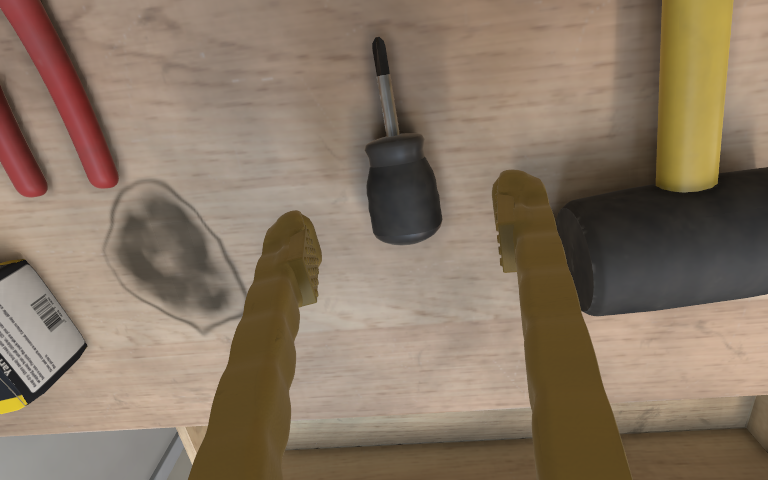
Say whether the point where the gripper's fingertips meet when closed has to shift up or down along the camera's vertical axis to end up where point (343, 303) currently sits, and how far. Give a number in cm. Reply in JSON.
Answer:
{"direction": "down", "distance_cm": 4.5}

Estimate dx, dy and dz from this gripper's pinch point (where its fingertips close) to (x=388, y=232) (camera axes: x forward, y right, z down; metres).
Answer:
(0.031, -0.006, 0.004)

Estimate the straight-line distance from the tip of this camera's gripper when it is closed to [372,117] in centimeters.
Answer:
6.7

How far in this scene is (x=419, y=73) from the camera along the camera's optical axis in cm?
20.3

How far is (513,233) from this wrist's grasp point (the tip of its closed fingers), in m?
0.052

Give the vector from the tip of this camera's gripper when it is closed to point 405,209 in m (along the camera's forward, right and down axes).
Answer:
(0.025, 0.002, -0.007)

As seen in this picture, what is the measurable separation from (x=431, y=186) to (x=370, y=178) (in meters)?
0.029

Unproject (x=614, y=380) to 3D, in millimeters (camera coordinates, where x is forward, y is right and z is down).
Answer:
(275, 146, 89)

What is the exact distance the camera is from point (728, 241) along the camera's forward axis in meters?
0.174

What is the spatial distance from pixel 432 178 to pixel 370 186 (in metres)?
0.029

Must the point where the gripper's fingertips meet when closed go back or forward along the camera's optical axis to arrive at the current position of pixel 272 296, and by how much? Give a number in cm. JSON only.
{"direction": "back", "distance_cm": 5.0}

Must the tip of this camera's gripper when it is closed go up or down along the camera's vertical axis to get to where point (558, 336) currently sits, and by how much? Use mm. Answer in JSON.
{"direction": "down", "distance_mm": 26}

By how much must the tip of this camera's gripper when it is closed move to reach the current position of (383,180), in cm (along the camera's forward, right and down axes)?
(2.5, -0.8, -2.0)

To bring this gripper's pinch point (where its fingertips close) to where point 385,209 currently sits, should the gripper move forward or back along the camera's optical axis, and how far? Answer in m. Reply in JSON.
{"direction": "forward", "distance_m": 0.028}

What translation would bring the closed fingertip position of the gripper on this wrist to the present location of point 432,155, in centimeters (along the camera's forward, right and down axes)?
(4.6, 1.7, -3.5)

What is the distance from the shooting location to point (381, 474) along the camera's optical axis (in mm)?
500

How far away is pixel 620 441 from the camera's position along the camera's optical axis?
0.203 ft

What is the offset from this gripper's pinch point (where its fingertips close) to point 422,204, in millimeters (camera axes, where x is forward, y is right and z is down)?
(25, 10, -9)

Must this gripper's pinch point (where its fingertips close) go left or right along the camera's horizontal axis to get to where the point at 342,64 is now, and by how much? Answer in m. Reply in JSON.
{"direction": "left", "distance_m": 0.027}

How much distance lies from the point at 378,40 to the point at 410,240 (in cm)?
9.0
